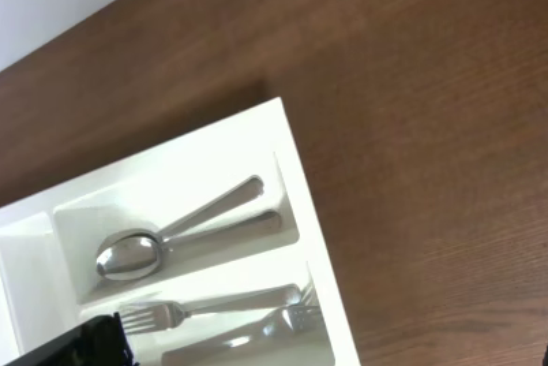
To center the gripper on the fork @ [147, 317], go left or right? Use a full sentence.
With the gripper as reference, the fork @ [147, 317] sits to the left.
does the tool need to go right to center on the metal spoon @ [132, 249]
no
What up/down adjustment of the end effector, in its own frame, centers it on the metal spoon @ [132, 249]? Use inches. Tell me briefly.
Move the gripper 6.8 inches down.
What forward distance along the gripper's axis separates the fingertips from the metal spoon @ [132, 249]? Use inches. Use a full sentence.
In the pointing direction, the distance still to close between the jaws and the metal spoon @ [132, 249] is 11.4 inches.
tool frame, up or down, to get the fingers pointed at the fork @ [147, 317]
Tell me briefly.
Go down.
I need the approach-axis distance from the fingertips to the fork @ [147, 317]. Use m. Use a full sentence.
The gripper's remaining advance to be level with the fork @ [147, 317] is 0.267 metres.
